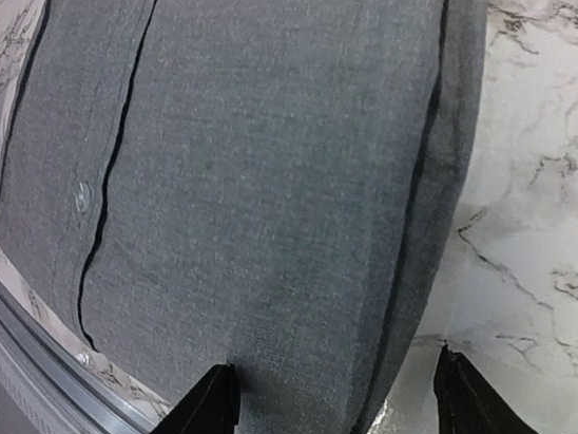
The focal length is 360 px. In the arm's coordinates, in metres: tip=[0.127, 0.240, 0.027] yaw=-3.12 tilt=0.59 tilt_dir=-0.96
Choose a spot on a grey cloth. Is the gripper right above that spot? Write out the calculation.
Grey cloth: at (241, 140)
Going straight down, the gripper lands at: (335, 375)
Error right in the picture ≈ -0.028 m
Error up in the picture ≈ 0.071 m
Picture right, in the arm's axes = (cos(yaw), sin(yaw)) = (cos(-3.12), sin(-3.12)) = (-1.000, -0.022)
Picture up, in the arm's axes = (-sin(yaw), cos(yaw)) = (0.022, -1.000)
Move = error right * picture right + error up * picture up = -0.028 * (-1.000, -0.022) + 0.071 * (0.022, -1.000) = (0.030, -0.070) m
Goal = tip + move = (0.127, 0.240) + (0.030, -0.070) = (0.157, 0.170) m
Length of the move = sqrt(0.030^2 + (-0.070)^2) = 0.076 m
Lined up (within 0.02 m)? 0.076 >= 0.02, so no
